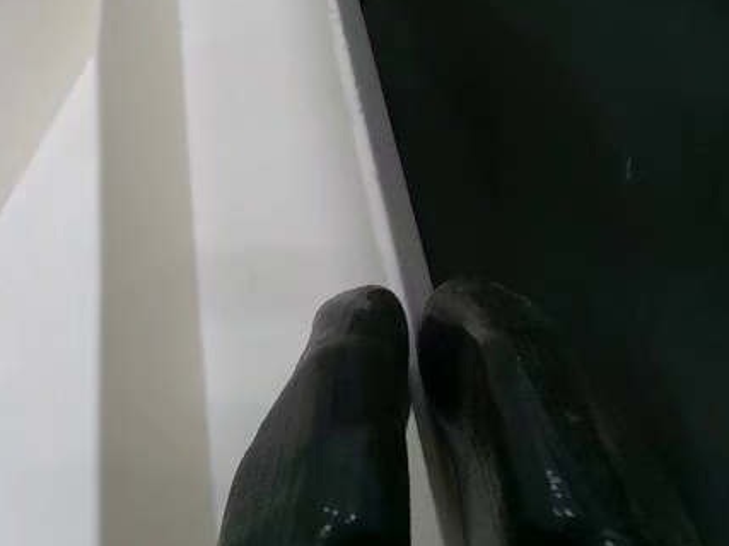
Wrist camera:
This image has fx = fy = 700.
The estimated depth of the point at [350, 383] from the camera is 7 centimetres.
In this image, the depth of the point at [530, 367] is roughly 7 centimetres.
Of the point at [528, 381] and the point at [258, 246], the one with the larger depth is the point at [258, 246].
